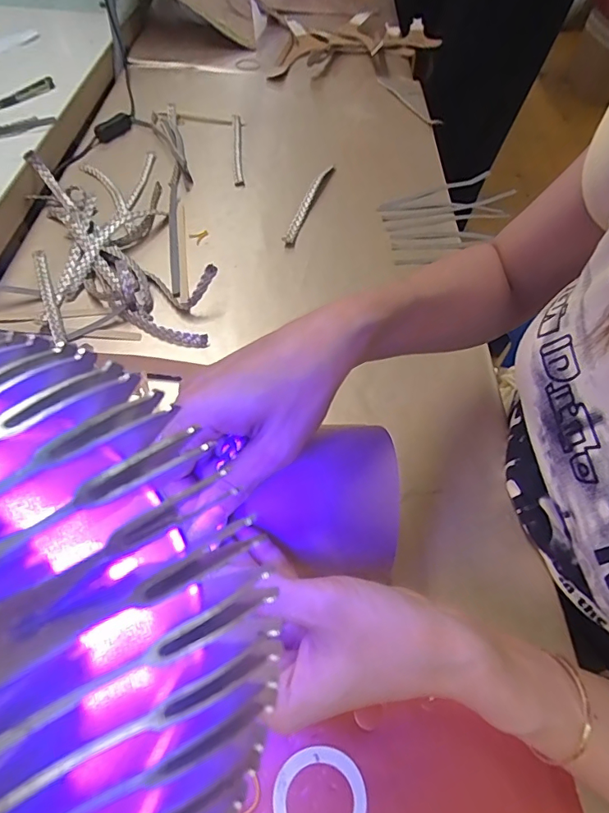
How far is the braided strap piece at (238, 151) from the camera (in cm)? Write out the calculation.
Endpoints: (236, 115), (239, 187)
Actual size ≈ 10.6 cm
Size in pixels = √((239 − 236)² + (187 − 115)²) = 72 px
Focal length ≈ 470 px
Distance from the camera = focal length × actual size ÷ size in pixels = 470 × 10.6 ÷ 72 = 69.2 cm
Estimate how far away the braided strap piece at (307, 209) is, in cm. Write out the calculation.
Endpoints: (330, 166), (286, 248)
Actual size ≈ 12.1 cm
Size in pixels = √((330 − 286)² + (248 − 166)²) = 93 px
Distance from the camera = focal length × actual size ÷ size in pixels = 470 × 12.1 ÷ 93 = 61.2 cm
